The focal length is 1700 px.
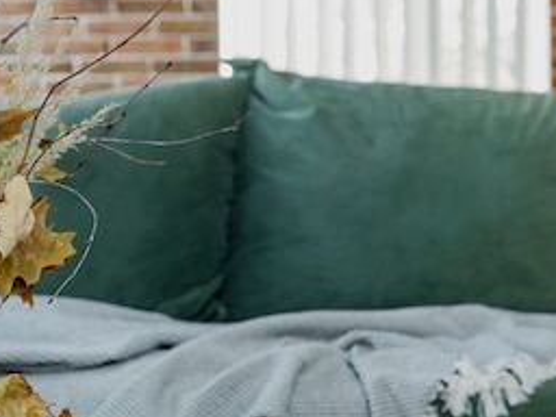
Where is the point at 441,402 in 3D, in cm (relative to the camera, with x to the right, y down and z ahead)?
(23, 27, 234)

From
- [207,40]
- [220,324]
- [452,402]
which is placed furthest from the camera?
[207,40]

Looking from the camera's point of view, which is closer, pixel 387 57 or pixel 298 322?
pixel 298 322

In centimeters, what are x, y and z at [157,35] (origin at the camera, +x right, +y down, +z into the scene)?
(-51, -73, 716)

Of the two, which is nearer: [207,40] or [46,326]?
[46,326]

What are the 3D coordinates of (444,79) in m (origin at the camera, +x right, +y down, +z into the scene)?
(0.72, -0.56, 7.35)

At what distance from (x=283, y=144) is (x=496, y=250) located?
417 millimetres

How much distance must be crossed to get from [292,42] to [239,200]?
443cm

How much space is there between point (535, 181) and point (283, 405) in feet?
2.72

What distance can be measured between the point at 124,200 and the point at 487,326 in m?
0.66

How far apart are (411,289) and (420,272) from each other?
0.11 ft

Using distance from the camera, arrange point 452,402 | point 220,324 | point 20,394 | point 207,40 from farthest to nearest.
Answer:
1. point 207,40
2. point 220,324
3. point 452,402
4. point 20,394

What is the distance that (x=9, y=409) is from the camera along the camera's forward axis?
5.40 feet

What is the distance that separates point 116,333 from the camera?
266cm

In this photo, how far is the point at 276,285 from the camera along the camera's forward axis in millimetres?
2941

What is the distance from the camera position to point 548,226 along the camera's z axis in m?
2.92

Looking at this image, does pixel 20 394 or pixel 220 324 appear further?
pixel 220 324

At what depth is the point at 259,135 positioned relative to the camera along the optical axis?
9.93 ft

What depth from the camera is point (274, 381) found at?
235 cm

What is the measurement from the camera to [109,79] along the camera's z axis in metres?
7.07

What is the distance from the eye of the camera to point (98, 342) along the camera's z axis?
8.53ft

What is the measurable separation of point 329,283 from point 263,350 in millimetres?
419

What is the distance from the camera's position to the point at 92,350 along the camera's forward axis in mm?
2531
